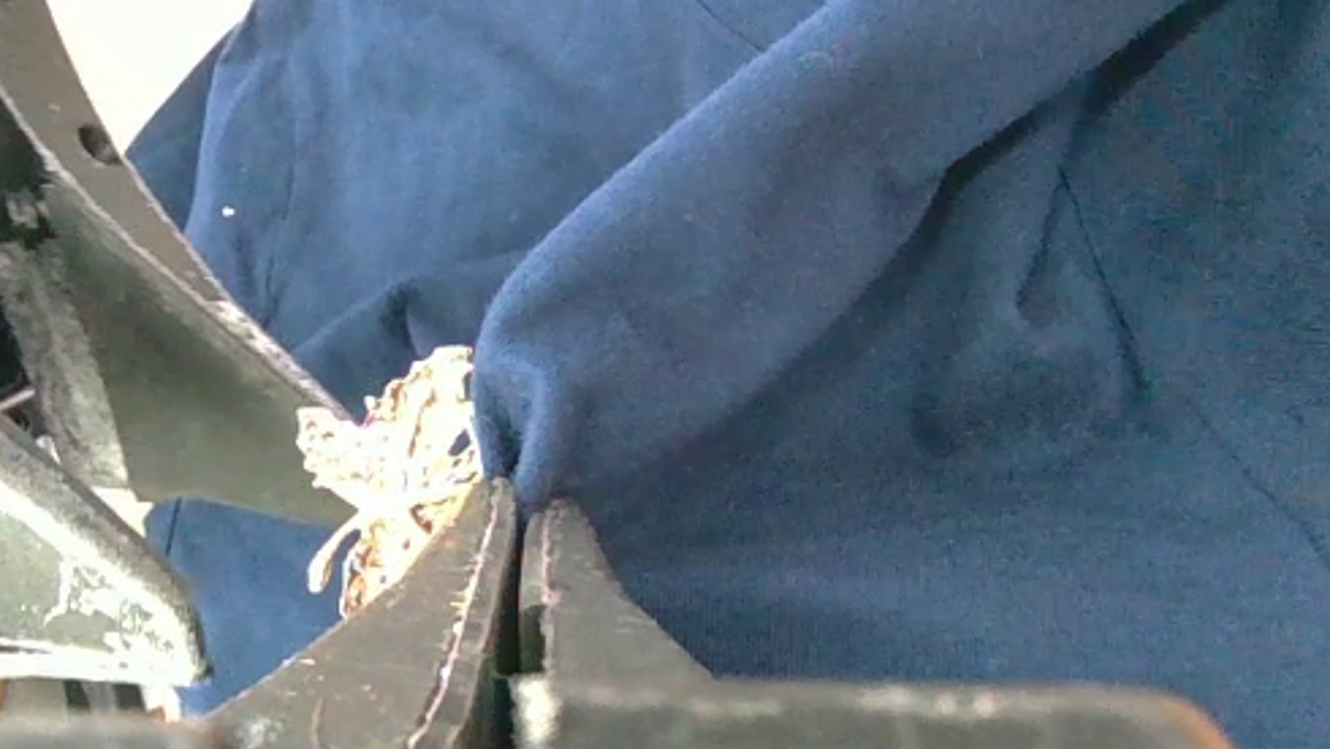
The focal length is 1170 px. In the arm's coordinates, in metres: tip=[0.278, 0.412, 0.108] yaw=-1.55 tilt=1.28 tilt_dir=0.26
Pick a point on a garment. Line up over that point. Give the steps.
Garment: at (907, 153)
Where the gripper would land: (813, 576)
Offset right in the picture ≈ 0.044 m
Offset up in the picture ≈ 0.049 m
Picture right, in the arm's axes = (cos(yaw), sin(yaw)) = (cos(-1.55), sin(-1.55)) = (0.021, -1.000)
Picture up, in the arm's axes = (-sin(yaw), cos(yaw)) = (1.000, 0.021)
Move = offset right × picture right + offset up × picture up = 0.044 × (0.021, -1.000) + 0.049 × (1.000, 0.021) = (0.050, -0.043) m
Target = tip + move = (0.278, 0.412) + (0.050, -0.043) = (0.328, 0.369) m
Distance to move = √(0.050² + (-0.043)²) = 0.066 m
Lined up to begin with (within 0.02 m)? 0.066 ≥ 0.02, so no
